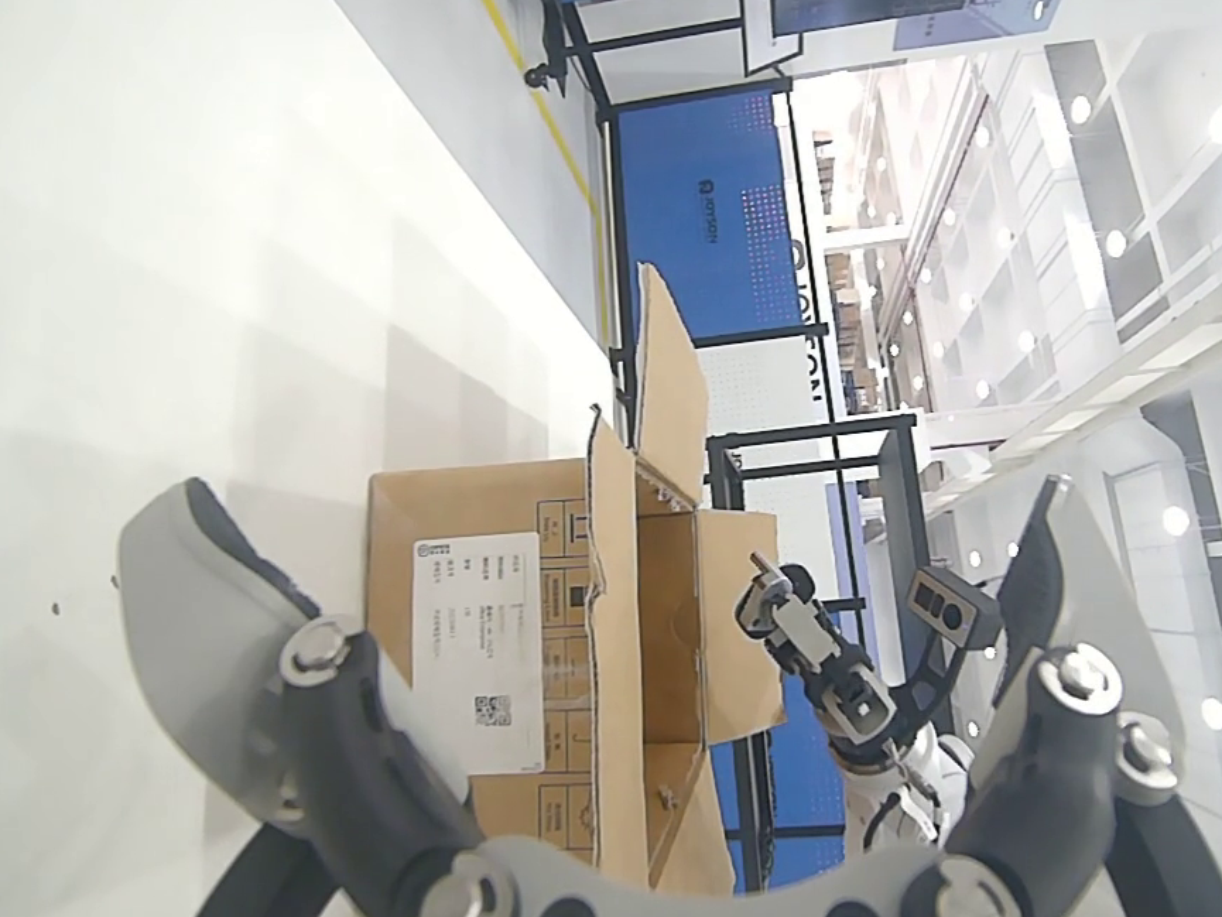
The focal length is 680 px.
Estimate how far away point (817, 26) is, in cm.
282.4
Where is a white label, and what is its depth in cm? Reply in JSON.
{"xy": [475, 643], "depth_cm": 36.2}
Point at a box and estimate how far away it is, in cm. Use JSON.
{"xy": [550, 612], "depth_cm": 36.1}
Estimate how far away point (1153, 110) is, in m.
4.318
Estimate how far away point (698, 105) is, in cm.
375.0
